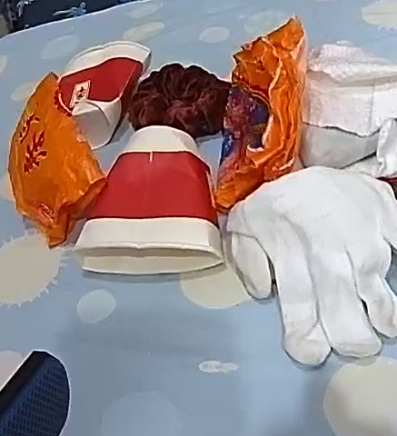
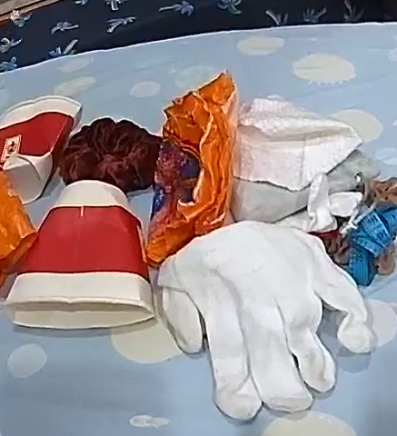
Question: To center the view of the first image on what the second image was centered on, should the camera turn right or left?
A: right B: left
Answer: A

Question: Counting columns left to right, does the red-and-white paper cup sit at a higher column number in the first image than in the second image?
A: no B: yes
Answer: B

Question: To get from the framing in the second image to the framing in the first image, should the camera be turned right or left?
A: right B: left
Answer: B

